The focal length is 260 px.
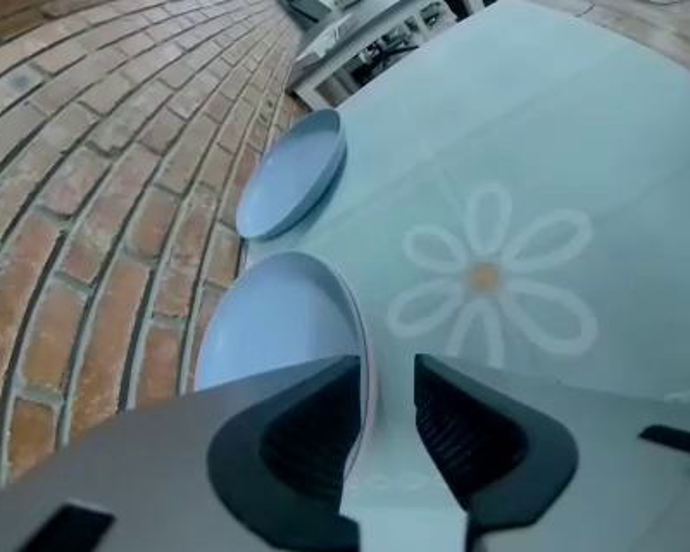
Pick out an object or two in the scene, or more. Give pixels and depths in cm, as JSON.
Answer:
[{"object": "smaller plate", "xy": [294, 176], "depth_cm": 44.2}]

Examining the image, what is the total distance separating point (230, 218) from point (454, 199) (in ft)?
1.347

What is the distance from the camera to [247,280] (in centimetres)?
32.5

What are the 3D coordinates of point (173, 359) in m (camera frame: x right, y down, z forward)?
(-0.220, 0.111, 0.315)

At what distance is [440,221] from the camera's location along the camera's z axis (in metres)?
0.225

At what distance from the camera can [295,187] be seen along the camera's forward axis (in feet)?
1.383

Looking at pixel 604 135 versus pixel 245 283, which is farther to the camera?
pixel 245 283

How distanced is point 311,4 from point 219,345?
2.681 m

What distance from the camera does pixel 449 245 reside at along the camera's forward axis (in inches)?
8.36

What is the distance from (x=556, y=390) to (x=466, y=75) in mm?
376

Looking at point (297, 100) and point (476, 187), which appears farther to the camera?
point (297, 100)

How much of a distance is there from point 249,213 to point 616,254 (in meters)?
0.504

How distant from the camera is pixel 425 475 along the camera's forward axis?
168mm

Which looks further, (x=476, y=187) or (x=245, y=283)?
(x=245, y=283)

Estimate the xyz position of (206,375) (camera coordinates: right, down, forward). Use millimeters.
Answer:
(-175, 127, 318)

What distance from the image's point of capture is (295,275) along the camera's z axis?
295 millimetres

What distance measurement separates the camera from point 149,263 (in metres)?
0.332

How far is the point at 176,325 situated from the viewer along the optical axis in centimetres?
33.7
